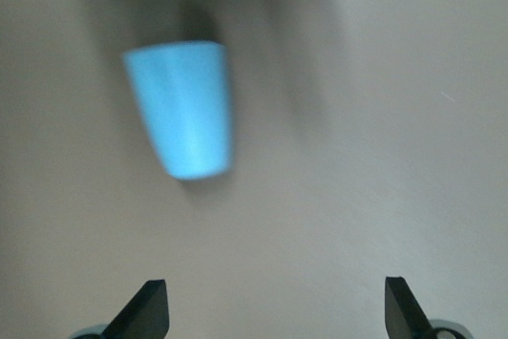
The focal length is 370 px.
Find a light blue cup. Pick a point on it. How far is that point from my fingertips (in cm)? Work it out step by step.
Where the fingertips would meet: at (276, 284), depth ≈ 16.4 cm
Light blue cup: at (179, 80), depth ≈ 28.7 cm
Ahead = object depth - fingertip depth = 28.7 - 16.4 = 12.3 cm
Right of the fingertips ≈ -8.4 cm
Down from the fingertips ≈ -11.3 cm
Total distance = √(ahead² + right² + down²) = √(12.3² + (-8.4)² + (-11.3)²) = 18.7 cm
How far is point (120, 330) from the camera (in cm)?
11.4
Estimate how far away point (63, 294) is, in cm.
37.6
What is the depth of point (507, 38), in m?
0.330
